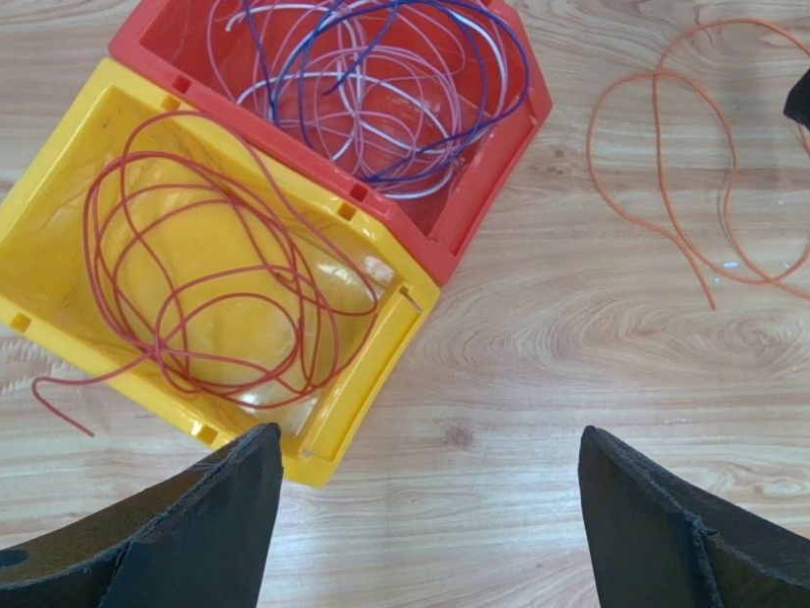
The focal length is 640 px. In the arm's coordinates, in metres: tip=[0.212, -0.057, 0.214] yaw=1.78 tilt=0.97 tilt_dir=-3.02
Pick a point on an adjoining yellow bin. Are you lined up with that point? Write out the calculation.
Adjoining yellow bin: pixel (363, 378)
Spot straight below the gripper: (383, 428)
Offset right in the image ≈ -0.012 m
Offset up in the image ≈ 0.026 m
Image right, in the arm's axes = (cos(yaw), sin(yaw)) = (cos(1.78), sin(1.78)) = (-0.208, 0.978)
Image up, in the arm's axes = (-sin(yaw), cos(yaw)) = (-0.978, -0.208)
Move = offset right × image right + offset up × image up = -0.012 × (-0.208, 0.978) + 0.026 × (-0.978, -0.208) = (-0.023, -0.017) m
Goal = tip + move = (0.212, -0.057) + (-0.023, -0.017) = (0.189, -0.074) m
Distance to move = √((-0.023)² + (-0.017)²) = 0.029 m
Lined up (within 0.02 m)? 0.029 ≥ 0.02, so no
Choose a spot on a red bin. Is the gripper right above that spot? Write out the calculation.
Red bin: pixel (496, 186)
Spot straight below the gripper: (383, 428)
Offset right in the image ≈ 0.056 m
Offset up in the image ≈ 0.129 m
Image right, in the arm's axes = (cos(yaw), sin(yaw)) = (cos(1.78), sin(1.78)) = (-0.208, 0.978)
Image up, in the arm's axes = (-sin(yaw), cos(yaw)) = (-0.978, -0.208)
Move = offset right × image right + offset up × image up = 0.056 × (-0.208, 0.978) + 0.129 × (-0.978, -0.208) = (-0.138, 0.028) m
Goal = tip + move = (0.212, -0.057) + (-0.138, 0.028) = (0.074, -0.029) m
Distance to move = √((-0.138)² + 0.028²) = 0.141 m
Lined up (within 0.02 m)? 0.141 ≥ 0.02, so no
